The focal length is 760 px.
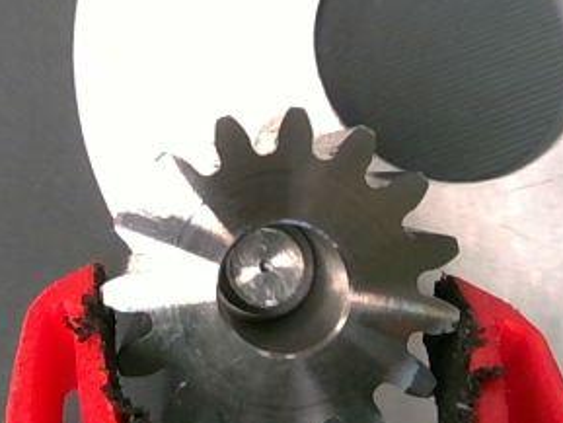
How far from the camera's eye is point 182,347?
0.086 meters

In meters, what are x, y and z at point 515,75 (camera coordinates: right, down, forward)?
(0.044, -0.026, 0.146)

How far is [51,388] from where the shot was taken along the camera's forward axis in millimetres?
79

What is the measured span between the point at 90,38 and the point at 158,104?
0.056ft

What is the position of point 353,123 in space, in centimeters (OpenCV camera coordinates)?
(1.3, -1.6, 14.2)

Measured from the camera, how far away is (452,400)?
0.084 m

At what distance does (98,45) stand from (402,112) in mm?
57

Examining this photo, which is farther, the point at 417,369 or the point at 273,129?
the point at 273,129

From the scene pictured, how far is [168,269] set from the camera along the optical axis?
0.284 ft

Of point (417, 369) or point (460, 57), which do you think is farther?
point (460, 57)

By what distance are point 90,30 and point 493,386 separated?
0.291ft

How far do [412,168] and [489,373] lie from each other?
64 mm

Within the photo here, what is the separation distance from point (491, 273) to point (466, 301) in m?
0.050

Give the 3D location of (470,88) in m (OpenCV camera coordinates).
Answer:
(0.035, -0.023, 0.145)

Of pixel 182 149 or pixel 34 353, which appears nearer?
pixel 34 353

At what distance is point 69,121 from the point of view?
5.36 inches

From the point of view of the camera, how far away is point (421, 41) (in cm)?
14.4

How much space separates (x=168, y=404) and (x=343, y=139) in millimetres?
37

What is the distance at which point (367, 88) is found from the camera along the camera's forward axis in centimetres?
14.3

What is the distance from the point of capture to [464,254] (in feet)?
0.455

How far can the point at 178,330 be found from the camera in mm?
86
